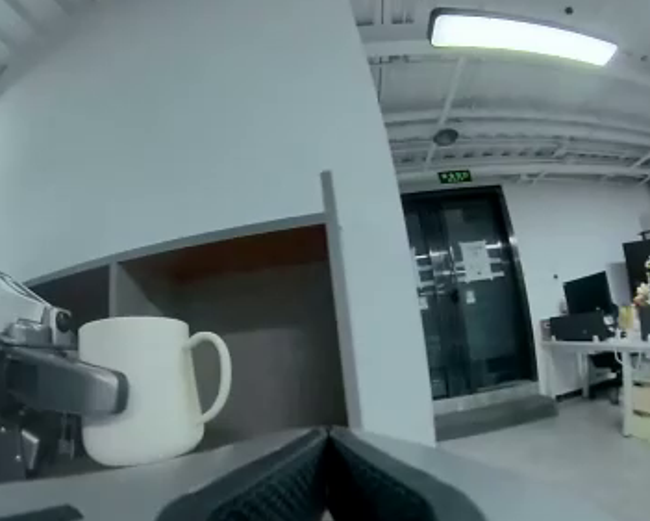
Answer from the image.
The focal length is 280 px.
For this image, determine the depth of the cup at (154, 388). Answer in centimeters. 15.2 cm
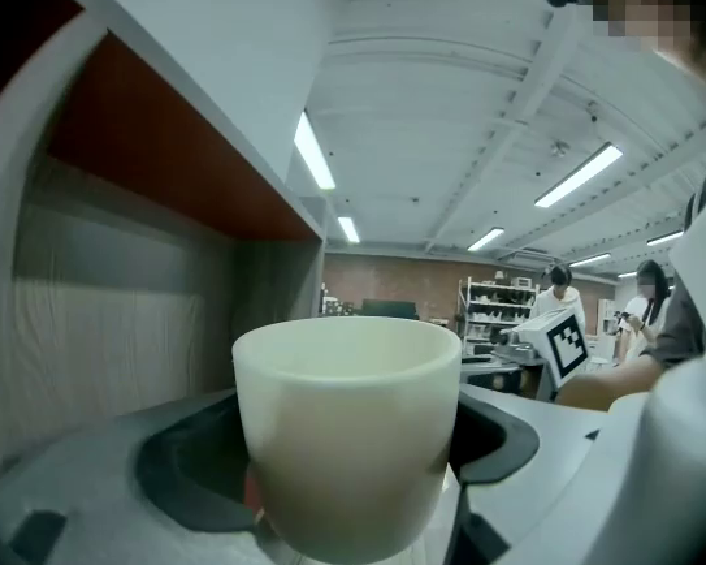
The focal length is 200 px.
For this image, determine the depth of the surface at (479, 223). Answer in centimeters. 311.6 cm
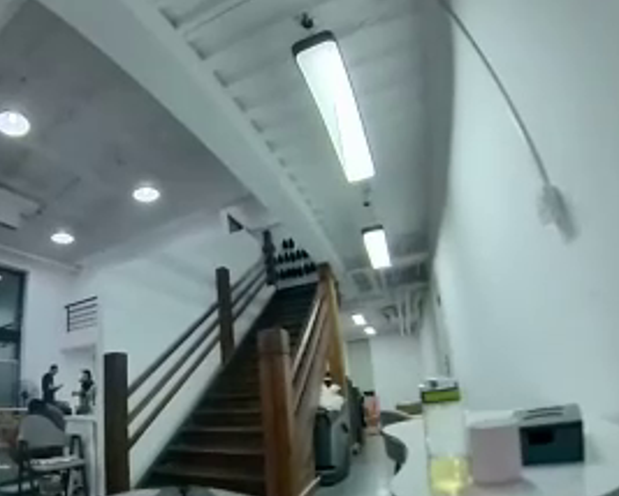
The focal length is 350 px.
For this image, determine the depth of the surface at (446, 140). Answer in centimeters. 227.2 cm
